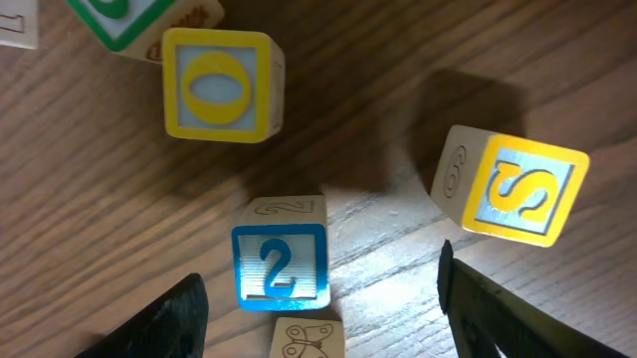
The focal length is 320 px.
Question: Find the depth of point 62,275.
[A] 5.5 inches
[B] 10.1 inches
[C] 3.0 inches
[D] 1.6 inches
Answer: [A]

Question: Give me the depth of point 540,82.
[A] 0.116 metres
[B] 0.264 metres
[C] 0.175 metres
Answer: [A]

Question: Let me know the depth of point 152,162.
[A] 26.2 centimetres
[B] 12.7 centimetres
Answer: [B]

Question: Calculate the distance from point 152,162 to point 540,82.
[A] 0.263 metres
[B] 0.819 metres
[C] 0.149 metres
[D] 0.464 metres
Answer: [C]

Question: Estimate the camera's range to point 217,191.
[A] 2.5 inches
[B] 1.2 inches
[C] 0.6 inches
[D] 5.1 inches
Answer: [D]

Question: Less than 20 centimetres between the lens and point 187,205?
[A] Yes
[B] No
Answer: [A]

